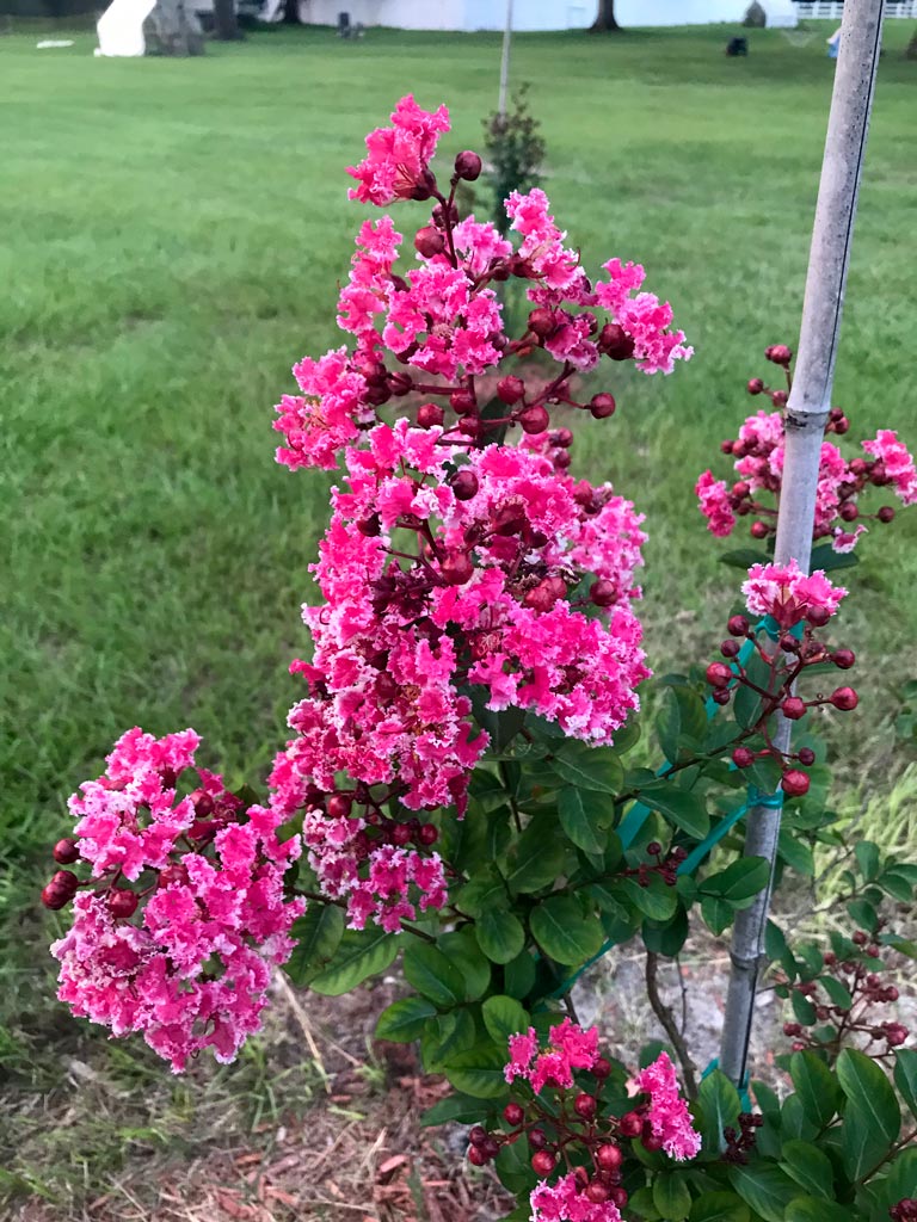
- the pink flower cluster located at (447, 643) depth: 58 cm.
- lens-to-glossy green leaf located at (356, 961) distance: 71 cm.
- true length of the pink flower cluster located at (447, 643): 20 cm.
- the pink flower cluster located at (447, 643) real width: 14 cm.
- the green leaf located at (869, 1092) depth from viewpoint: 61 cm.
